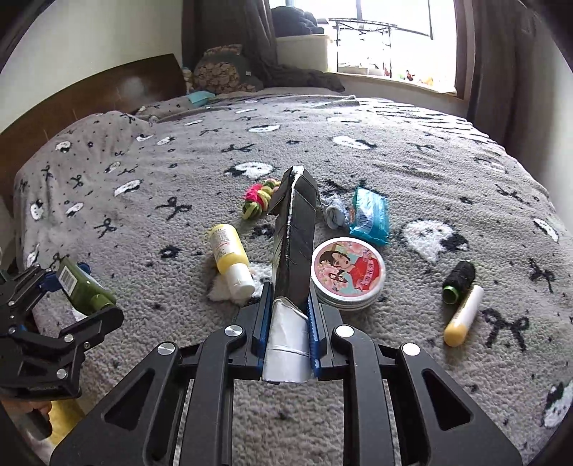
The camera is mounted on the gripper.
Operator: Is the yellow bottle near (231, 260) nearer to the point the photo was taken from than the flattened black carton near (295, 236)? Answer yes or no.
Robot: No.
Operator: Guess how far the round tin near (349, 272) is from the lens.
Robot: 17.6 cm.
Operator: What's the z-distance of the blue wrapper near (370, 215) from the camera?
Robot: 22.7 cm.
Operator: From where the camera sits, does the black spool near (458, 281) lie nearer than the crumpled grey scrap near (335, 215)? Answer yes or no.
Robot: Yes.
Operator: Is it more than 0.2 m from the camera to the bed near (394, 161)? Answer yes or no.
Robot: Yes.
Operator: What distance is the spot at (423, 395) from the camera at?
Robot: 4.0 cm.
